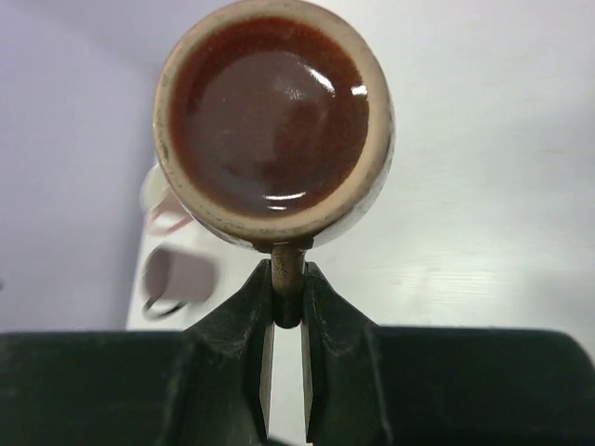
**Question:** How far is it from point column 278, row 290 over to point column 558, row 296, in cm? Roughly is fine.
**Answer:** approx. 29 centimeters

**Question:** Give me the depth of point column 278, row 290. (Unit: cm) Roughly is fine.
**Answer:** approx. 11 centimeters

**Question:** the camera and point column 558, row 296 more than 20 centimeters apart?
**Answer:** yes

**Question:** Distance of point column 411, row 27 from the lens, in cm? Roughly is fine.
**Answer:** approx. 46 centimeters

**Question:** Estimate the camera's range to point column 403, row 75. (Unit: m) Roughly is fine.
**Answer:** approx. 0.45 meters

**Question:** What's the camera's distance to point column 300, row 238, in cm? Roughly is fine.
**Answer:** approx. 9 centimeters

